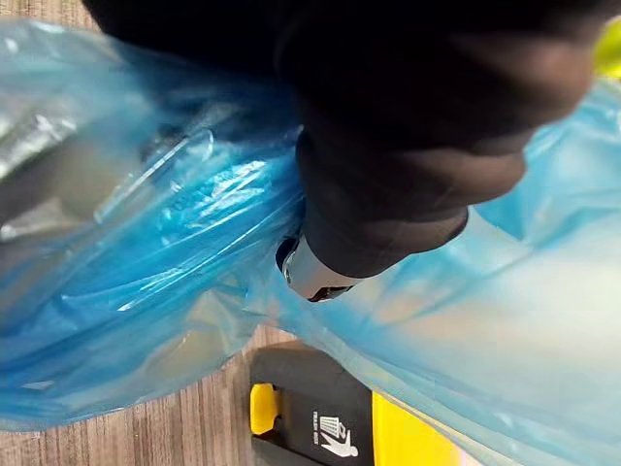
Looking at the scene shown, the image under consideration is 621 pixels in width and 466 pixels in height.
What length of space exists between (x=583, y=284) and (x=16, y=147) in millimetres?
233

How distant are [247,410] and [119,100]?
31.25 inches

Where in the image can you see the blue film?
(146,243)

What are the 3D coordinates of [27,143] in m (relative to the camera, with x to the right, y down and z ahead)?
(-0.080, -0.027, 0.081)

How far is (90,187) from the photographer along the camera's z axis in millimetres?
86

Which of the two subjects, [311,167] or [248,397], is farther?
[248,397]

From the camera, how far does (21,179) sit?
82 millimetres

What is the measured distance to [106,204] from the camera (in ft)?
0.284

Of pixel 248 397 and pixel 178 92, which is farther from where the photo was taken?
pixel 248 397

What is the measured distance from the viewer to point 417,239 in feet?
0.265

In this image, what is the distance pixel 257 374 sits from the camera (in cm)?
72.8

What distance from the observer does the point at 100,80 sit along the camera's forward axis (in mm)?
85

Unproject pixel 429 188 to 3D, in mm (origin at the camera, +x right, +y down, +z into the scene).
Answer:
(24, -11, 62)

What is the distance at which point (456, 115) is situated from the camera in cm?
4.9

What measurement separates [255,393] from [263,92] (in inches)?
29.63

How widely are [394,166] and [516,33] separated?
0.027 m

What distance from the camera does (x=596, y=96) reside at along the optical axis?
168mm

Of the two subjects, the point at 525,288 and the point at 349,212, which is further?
the point at 525,288
